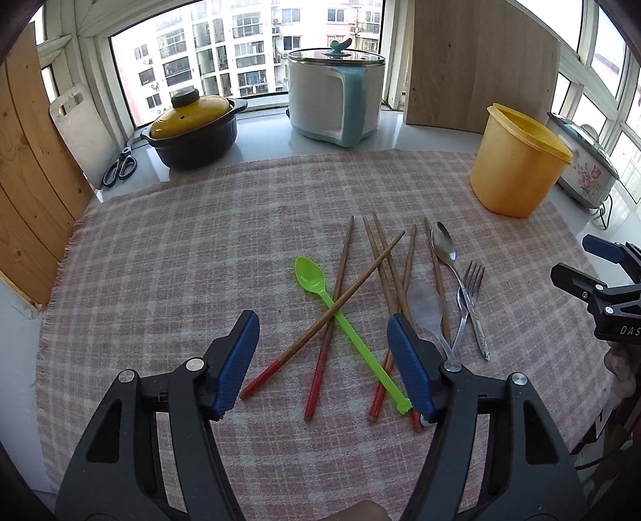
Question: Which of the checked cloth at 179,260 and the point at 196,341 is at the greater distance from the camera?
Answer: The checked cloth at 179,260 is further away.

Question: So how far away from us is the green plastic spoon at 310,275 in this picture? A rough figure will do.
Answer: The camera is 239 mm from the green plastic spoon at 310,275.

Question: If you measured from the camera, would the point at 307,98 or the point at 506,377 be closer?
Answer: The point at 506,377 is closer.

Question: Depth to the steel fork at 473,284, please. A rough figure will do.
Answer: About 238 mm.

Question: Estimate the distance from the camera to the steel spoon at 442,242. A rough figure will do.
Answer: I'd say 265 mm.

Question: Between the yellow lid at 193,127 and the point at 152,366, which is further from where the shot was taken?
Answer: The yellow lid at 193,127 is further away.

